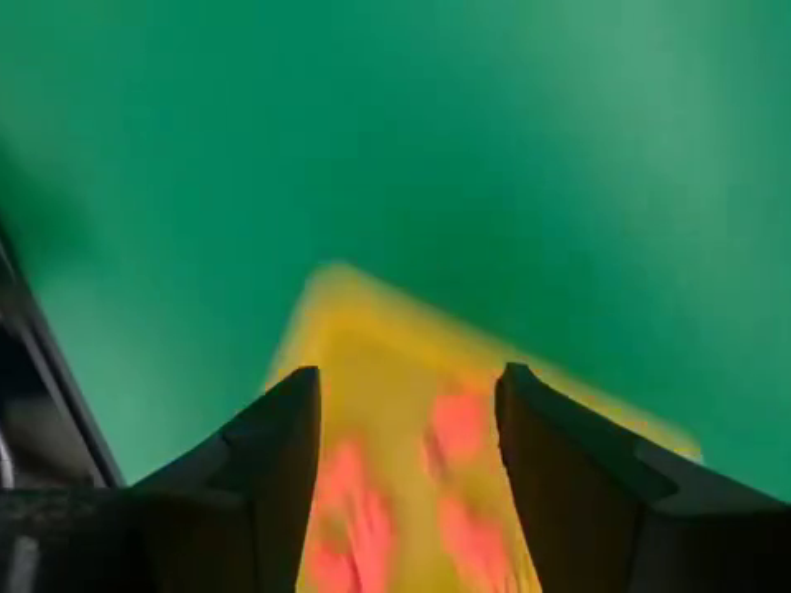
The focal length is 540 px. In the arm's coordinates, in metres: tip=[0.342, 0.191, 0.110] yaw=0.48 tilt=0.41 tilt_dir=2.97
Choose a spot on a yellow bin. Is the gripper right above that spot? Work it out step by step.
Yellow bin: pixel (374, 336)
Where the gripper would land: (469, 325)
Offset right in the image ≈ -0.035 m
Offset up in the image ≈ -0.006 m
Image right, in the arm's axes = (cos(yaw), sin(yaw)) = (cos(0.48), sin(0.48)) = (0.887, 0.462)
Image up, in the arm's axes = (-sin(yaw), cos(yaw)) = (-0.462, 0.887)
Move = offset right × image right + offset up × image up = -0.035 × (0.887, 0.462) + (-0.006) × (-0.462, 0.887) = (-0.028, -0.021) m
Goal = tip + move = (0.342, 0.191) + (-0.028, -0.021) = (0.314, 0.170) m
Length of the move = √((-0.028)² + (-0.021)²) = 0.035 m
Lined up (within 0.02 m)? 0.035 ≥ 0.02, so no
